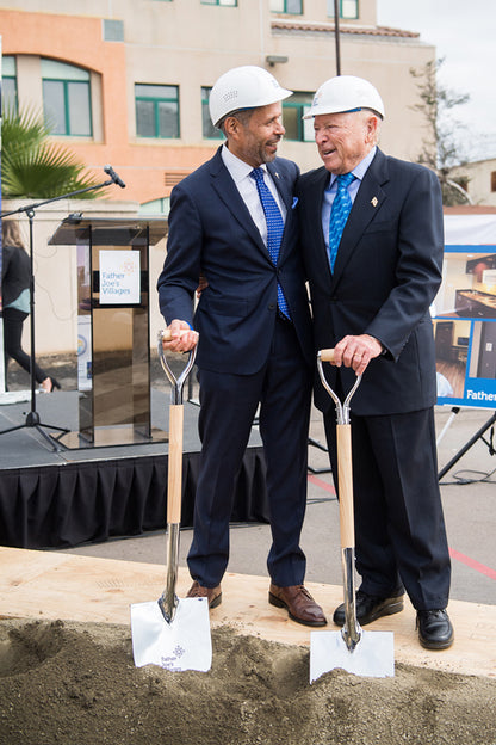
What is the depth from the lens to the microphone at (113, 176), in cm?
497.3
